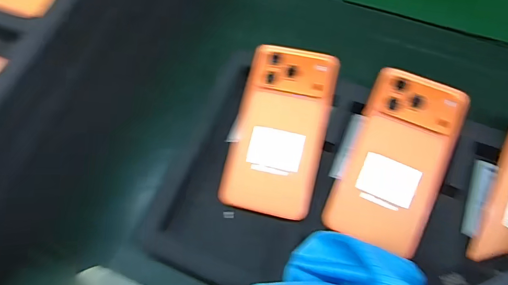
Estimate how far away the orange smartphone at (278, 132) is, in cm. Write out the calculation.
Edge pixels: (298, 49), (261, 214)
Physical span parallel to the image plane ≈ 15.9 cm
Apparent span = √((298 − 261)² + (214 − 49)²) = 169 px
Focal length ≈ 360 px
Distance from the camera = focal length × physical span ÷ apparent span = 360 × 15.9 ÷ 169 = 33.9 cm
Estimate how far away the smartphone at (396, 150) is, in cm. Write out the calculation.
Edge pixels: (428, 79), (365, 241)
Physical span parallel to the image plane ≈ 15.5 cm
Apparent span = √((428 − 365)² + (241 − 79)²) = 174 px
Distance from the camera = focal length × physical span ÷ apparent span = 360 × 15.5 ÷ 174 = 32.1 cm
